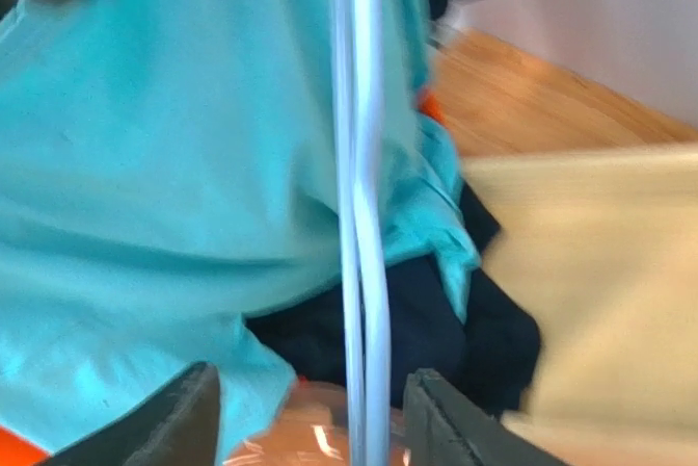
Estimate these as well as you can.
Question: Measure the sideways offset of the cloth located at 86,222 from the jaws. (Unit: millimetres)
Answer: 101 mm left

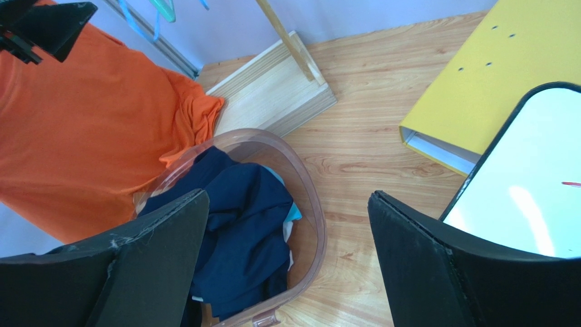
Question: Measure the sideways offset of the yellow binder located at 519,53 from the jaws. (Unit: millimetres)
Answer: 314 mm right

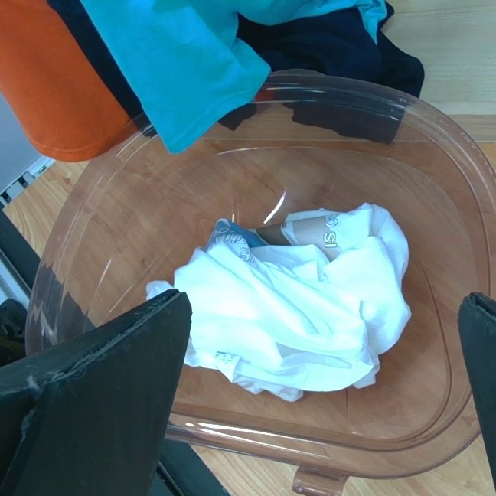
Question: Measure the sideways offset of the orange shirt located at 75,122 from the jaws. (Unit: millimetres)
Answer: 231 mm left

